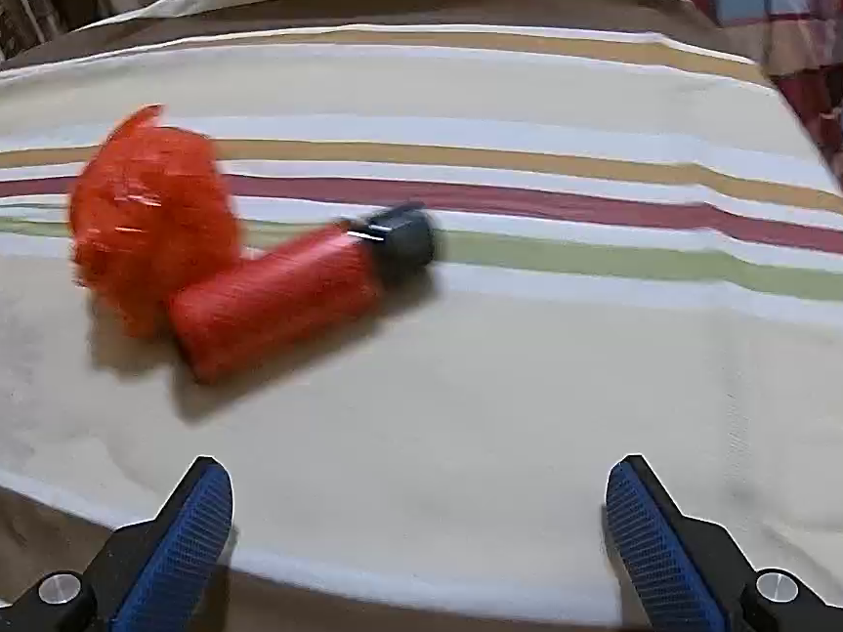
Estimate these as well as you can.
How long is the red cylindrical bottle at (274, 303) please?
0.067 m.
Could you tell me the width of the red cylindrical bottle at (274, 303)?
0.023 m.
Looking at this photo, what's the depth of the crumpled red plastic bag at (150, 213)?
0.136 m.
